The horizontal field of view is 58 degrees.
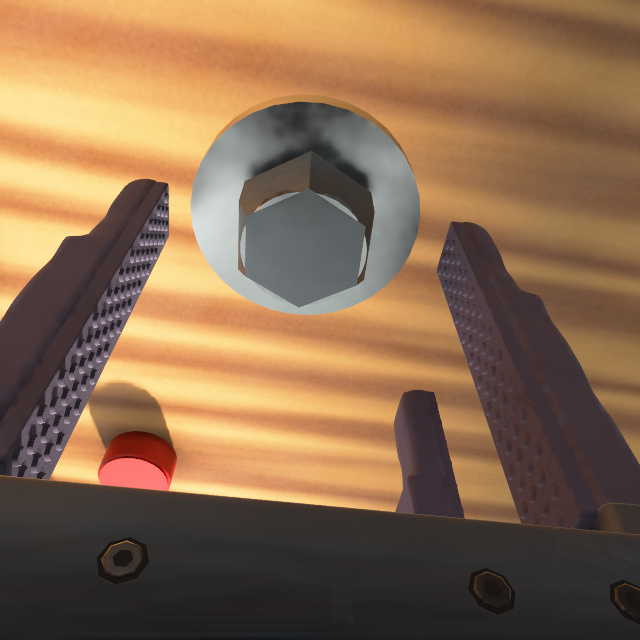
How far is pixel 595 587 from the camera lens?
0.060 meters

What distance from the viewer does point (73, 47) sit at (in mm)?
294

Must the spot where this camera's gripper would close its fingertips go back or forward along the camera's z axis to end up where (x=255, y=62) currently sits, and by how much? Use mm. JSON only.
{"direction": "forward", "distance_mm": 132}

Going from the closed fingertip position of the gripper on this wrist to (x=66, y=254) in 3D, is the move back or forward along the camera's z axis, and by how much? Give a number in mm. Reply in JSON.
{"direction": "back", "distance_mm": 47}

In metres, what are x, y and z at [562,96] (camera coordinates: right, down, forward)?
(0.130, -0.120, 0.307)

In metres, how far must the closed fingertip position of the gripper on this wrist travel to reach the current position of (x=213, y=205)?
0.029

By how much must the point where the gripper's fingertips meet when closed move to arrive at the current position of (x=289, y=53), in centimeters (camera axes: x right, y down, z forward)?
(-1.2, -11.1, 12.9)

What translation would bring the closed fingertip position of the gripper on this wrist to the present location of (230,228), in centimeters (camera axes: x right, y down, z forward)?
(-2.4, -0.1, 0.6)

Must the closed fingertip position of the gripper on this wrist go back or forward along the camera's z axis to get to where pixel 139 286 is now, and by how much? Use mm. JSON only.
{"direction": "back", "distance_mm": 30}

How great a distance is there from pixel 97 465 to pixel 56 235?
0.210m

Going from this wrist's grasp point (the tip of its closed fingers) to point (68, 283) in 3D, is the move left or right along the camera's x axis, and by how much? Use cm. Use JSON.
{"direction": "left", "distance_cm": 4.5}

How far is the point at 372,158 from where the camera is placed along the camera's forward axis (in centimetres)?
16.0

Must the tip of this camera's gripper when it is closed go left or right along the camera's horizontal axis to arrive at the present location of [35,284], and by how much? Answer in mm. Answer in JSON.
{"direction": "left", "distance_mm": 51}

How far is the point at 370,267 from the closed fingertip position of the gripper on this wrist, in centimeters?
2.5

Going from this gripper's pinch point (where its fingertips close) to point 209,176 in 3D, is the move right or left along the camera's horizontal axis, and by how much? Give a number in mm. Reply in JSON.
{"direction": "left", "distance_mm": 28}

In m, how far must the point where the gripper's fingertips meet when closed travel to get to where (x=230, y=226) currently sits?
0.024

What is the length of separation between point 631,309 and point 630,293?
0.013 m

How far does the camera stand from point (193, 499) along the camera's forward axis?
0.062 meters

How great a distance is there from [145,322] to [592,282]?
29.8cm

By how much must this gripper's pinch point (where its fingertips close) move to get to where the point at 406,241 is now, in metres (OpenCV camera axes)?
(0.030, 0.003, 0.008)
